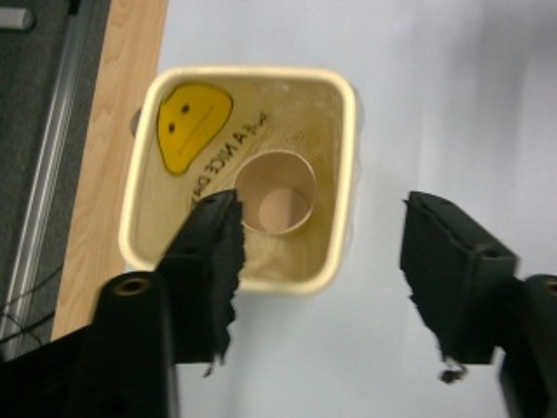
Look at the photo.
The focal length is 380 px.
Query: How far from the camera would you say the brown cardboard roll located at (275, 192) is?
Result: 38.9 centimeters
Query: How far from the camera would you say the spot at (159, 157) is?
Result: 30.7 centimeters
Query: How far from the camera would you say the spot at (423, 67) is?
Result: 39.4 centimeters
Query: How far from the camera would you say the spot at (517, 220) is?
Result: 35.5 centimeters
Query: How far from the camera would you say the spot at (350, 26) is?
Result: 41.8 centimeters
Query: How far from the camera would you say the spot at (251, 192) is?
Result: 36.4 centimeters
